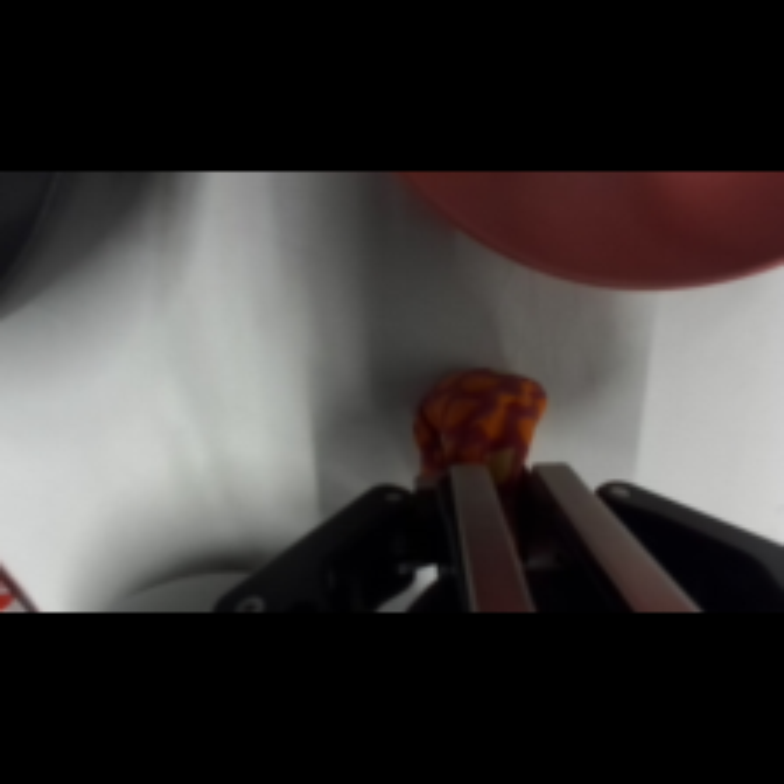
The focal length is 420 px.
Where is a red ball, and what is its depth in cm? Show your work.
Position in the image: (477, 421)
Edge pixels: (414, 427), (533, 427)
Span in the image = 533 − 414 = 119 px
Physical span ≈ 4.0 cm
Depth = focal length × physical span ÷ span in the image = 420 × 4.0 ÷ 119 = 14.1 cm
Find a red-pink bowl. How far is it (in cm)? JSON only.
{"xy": [614, 218], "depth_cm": 13.3}
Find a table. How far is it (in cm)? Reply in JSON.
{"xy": [264, 404], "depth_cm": 16.9}
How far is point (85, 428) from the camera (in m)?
0.170
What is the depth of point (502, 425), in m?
0.131
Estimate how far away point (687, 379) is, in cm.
17.0
